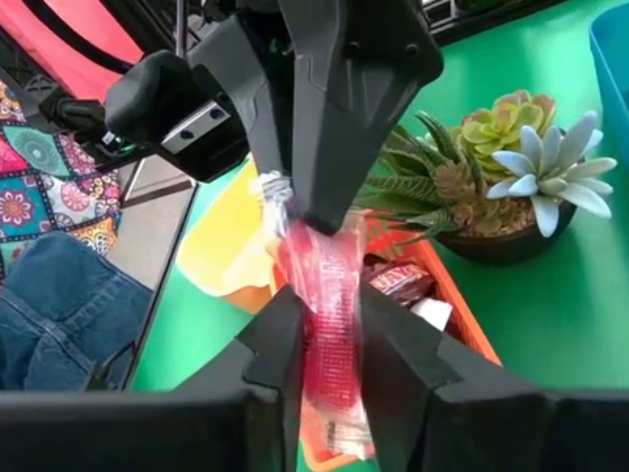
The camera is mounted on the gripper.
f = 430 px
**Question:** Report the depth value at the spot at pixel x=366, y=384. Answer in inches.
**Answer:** Maybe 3.7 inches.

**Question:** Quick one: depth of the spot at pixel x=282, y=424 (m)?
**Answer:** That's 0.064 meters.

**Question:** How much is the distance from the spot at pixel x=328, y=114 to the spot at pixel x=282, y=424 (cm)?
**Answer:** roughly 7.5 centimeters

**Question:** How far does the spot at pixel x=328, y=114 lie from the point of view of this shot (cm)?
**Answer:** It's 10.9 centimeters away.

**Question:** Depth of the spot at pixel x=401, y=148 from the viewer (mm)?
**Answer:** It's 259 millimeters away.

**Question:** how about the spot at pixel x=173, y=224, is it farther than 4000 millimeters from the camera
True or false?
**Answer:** false

